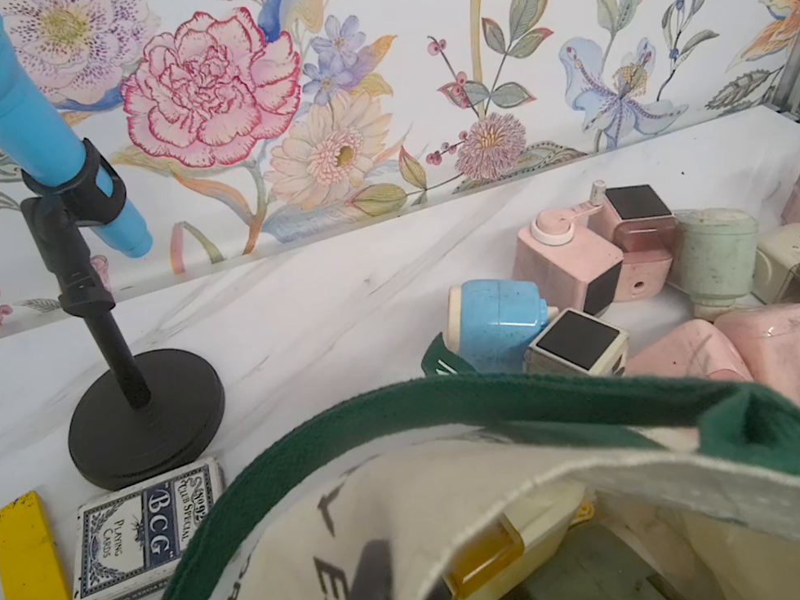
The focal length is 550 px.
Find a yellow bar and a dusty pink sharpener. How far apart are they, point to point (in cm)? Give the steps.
Yellow bar: at (36, 587), depth: about 32.7 cm
Dusty pink sharpener: at (797, 342), depth: about 36.5 cm
Offset across the image: about 49.9 cm
Depth offset = 36.5 - 32.7 = 3.8 cm
Total distance = sqrt(offset across the image^2 + depth offset^2) = sqrt(49.9^2 + 3.8^2) = 50.0 cm
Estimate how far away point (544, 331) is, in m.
0.364
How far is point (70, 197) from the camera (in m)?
0.319
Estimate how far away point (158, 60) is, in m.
0.450
